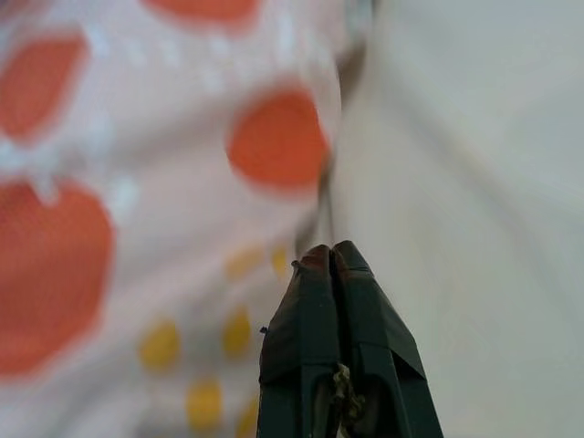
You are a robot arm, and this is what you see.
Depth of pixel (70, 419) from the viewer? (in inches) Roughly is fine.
4in

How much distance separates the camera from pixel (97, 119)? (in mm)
127mm

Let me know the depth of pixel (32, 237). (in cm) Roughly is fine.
11cm

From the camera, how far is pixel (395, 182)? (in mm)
197mm

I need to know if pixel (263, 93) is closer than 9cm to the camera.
no

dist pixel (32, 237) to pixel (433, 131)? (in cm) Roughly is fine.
19cm

